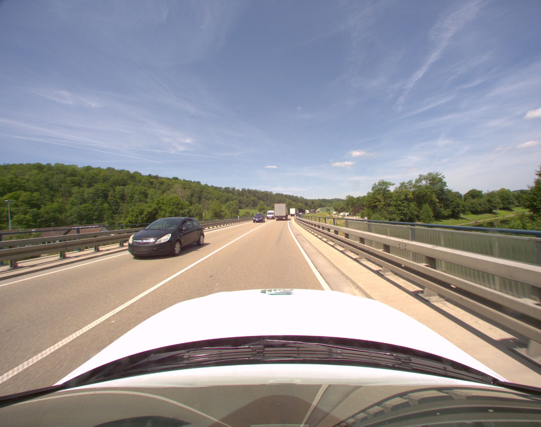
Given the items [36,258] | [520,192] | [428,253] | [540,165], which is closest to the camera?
[428,253]

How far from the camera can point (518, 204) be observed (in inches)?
701

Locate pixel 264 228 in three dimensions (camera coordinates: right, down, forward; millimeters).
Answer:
(-983, 1667, 20830)

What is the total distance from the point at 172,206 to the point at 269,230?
40145 mm

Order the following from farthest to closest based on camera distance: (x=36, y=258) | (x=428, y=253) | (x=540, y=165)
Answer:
1. (x=540, y=165)
2. (x=36, y=258)
3. (x=428, y=253)

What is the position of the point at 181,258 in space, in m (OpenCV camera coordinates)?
(-3.19, 1.58, 6.98)

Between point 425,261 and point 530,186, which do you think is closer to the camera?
point 425,261

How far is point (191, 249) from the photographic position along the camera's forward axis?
878 centimetres

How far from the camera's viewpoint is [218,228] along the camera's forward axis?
2250 cm

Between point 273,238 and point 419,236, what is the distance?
27.2 ft

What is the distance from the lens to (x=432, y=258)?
3.22m

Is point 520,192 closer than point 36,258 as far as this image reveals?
No

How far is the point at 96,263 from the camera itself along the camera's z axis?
21.0 ft

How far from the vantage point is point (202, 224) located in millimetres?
10588

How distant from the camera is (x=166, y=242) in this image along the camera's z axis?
7.94 metres

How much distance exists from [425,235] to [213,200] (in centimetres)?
7726

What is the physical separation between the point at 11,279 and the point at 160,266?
3.19m

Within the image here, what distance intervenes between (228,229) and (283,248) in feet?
41.8

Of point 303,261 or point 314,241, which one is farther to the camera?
point 314,241

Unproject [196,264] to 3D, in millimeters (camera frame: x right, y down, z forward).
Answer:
(-2400, 1579, 6238)

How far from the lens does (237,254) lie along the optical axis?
7.58 meters

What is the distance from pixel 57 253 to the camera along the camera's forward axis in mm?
8034

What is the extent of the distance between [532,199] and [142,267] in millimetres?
27221
